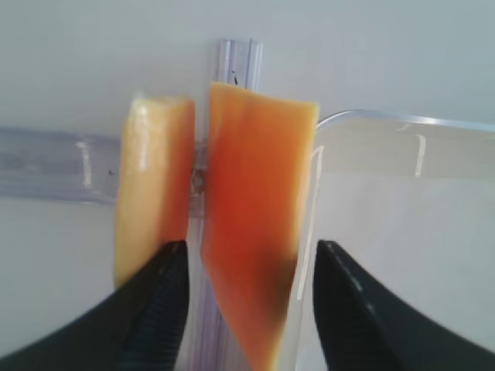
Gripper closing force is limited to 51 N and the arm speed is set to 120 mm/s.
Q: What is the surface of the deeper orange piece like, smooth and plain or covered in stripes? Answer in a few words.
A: Smooth and plain
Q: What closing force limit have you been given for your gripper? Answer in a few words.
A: 51 N
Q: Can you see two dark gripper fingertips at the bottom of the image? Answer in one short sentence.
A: Yes, two dark fingertips are visible at the bottom.
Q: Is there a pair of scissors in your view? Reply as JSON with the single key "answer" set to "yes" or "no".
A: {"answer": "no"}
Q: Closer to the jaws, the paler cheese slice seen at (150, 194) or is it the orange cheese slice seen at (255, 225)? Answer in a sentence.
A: That's the orange cheese slice.
